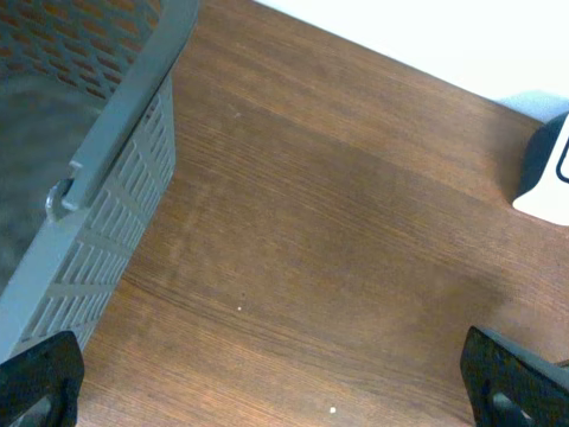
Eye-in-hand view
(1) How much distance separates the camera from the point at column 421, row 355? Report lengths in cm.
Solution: 45.6 cm.
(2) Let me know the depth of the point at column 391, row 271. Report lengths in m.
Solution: 0.475 m.
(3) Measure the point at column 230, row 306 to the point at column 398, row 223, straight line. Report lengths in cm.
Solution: 23.2 cm.
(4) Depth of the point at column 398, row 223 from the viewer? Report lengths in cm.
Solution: 49.1 cm.
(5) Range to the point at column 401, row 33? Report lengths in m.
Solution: 0.510 m.
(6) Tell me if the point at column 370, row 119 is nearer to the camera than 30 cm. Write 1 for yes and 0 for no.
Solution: 0
